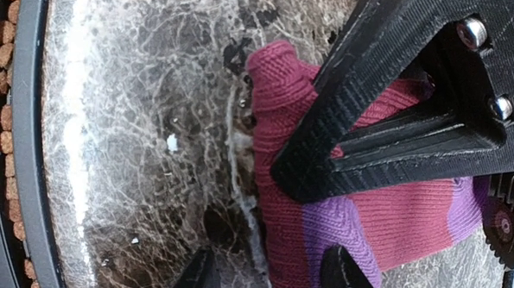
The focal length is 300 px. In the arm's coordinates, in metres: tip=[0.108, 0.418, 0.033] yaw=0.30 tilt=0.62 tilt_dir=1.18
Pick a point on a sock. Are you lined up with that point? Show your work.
Sock: pixel (389, 227)
Going straight down, the gripper lands at: (246, 237)
Gap right in the picture: about 0.055 m
Gap up in the picture: about -0.001 m
Picture right, in the arm's axes = (cos(yaw), sin(yaw)) = (cos(0.30), sin(0.30)) = (0.955, 0.296)
Picture up, in the arm's axes = (-sin(yaw), cos(yaw)) = (-0.296, 0.955)
Move = gap right * picture right + gap up * picture up = 0.055 * (0.955, 0.296) + (-0.001) * (-0.296, 0.955) = (0.053, 0.015) m
Target = tip + move = (0.108, 0.418) + (0.053, 0.015) = (0.161, 0.433) m
Length of the move = sqrt(0.053^2 + 0.015^2) = 0.055 m
Lined up (within 0.02 m)? 0.055 >= 0.02, so no
